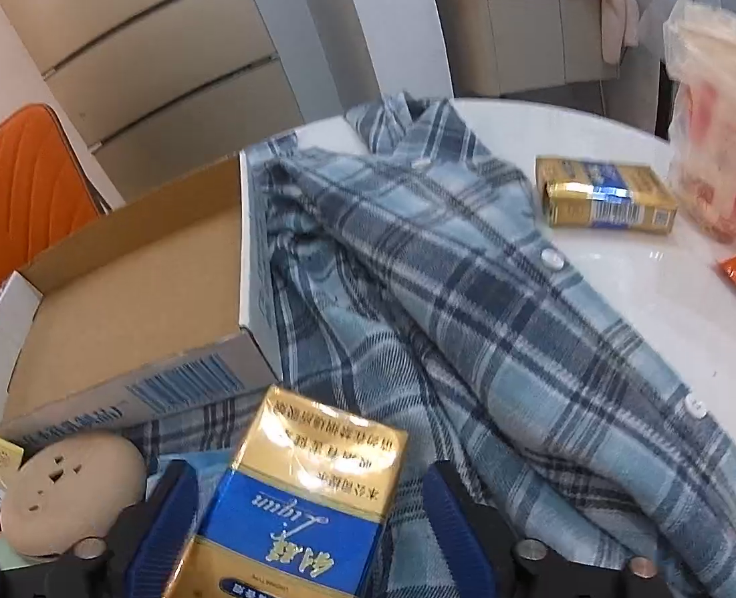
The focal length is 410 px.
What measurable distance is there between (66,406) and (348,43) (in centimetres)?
126.0

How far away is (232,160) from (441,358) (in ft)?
0.712

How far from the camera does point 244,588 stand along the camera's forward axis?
90 millimetres

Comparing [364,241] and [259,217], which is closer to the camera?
[364,241]

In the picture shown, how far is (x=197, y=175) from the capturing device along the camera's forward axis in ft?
0.923

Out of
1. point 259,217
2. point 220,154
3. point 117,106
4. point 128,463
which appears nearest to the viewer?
point 128,463

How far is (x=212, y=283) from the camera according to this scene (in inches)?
9.63

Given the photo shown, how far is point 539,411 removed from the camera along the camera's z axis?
118 millimetres

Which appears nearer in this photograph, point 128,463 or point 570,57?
point 128,463

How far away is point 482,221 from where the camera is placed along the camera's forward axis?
0.668 ft

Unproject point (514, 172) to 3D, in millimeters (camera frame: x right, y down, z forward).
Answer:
(89, -77, 230)

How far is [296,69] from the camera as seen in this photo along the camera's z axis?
134.6 centimetres

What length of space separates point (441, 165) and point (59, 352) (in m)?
0.291

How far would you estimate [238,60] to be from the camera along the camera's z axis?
2.693 ft

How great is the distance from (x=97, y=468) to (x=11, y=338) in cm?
21.0

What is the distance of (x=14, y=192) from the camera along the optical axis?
1.308 feet

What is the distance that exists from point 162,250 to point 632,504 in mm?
322

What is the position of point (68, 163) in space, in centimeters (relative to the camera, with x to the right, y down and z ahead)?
(-36.3, -18.8, 39.6)

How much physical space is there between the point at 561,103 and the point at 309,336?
7.028 feet

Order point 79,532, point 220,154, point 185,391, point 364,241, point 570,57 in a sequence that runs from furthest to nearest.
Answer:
point 570,57
point 220,154
point 364,241
point 185,391
point 79,532

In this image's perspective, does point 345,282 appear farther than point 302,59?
No

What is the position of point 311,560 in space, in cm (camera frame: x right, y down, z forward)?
(-1.4, 7.4, 9.9)

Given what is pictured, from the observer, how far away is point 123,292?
263mm
